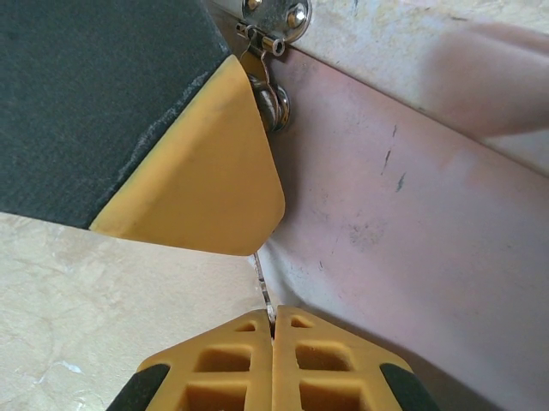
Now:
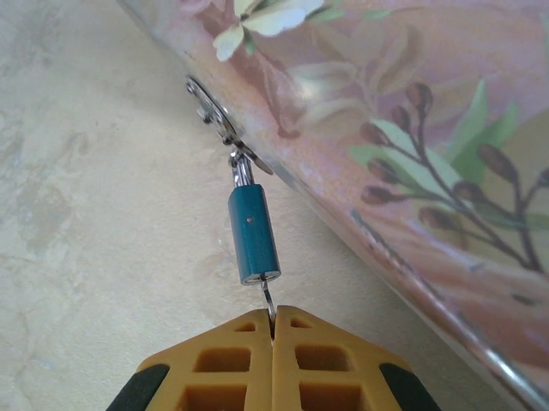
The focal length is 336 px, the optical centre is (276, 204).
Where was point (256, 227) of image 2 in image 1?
moved
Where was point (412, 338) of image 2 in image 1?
hidden
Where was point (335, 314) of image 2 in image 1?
hidden
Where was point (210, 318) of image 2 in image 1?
hidden
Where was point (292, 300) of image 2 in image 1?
hidden
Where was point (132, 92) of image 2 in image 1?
hidden
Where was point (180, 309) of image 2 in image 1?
hidden
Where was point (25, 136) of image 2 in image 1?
hidden
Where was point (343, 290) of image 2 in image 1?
hidden
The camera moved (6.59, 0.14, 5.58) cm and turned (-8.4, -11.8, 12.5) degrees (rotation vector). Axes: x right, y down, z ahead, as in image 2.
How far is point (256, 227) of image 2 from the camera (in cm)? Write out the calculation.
Match in image 1: it moved, so can't triangulate
Depth ≈ 8.7 cm
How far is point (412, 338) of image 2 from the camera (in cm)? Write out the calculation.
Match in image 1: hidden, so can't triangulate
Depth ≈ 11.0 cm
